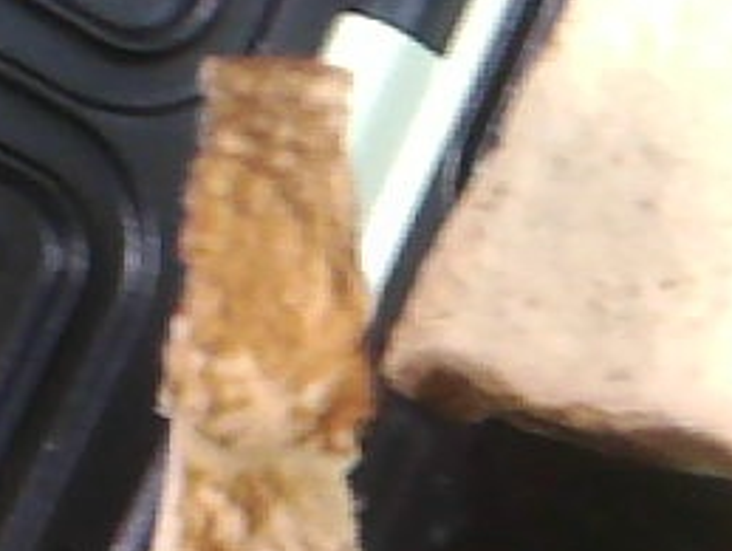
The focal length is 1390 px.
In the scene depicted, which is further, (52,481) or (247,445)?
(52,481)

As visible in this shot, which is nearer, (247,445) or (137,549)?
(247,445)

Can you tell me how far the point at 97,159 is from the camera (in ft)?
0.753

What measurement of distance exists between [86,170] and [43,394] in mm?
38

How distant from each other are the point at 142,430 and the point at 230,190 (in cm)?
12.2

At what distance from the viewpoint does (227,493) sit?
10.3cm

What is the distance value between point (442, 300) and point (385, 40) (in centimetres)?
6.8

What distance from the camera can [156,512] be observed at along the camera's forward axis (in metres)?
0.231

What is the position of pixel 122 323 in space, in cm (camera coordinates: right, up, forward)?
(-4.1, -0.8, 23.1)

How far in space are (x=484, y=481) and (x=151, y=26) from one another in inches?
3.73

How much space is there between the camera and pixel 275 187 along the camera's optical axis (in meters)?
0.116

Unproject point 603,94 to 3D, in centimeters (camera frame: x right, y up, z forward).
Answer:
(3.2, 2.4, 19.5)

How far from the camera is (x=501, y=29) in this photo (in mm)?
247

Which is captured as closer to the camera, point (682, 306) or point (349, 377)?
point (349, 377)

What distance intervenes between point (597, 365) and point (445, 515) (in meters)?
0.046

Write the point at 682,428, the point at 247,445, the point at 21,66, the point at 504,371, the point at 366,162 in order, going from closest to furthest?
the point at 247,445, the point at 682,428, the point at 504,371, the point at 21,66, the point at 366,162

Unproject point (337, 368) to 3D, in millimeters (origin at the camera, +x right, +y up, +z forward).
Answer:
(-2, -7, 105)

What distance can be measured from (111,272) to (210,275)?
12.5cm

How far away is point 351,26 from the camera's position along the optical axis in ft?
0.816

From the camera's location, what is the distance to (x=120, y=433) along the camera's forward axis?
23.0 cm

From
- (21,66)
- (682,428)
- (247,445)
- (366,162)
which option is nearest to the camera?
(247,445)

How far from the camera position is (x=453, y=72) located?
0.251 meters

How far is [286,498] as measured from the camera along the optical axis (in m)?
0.103
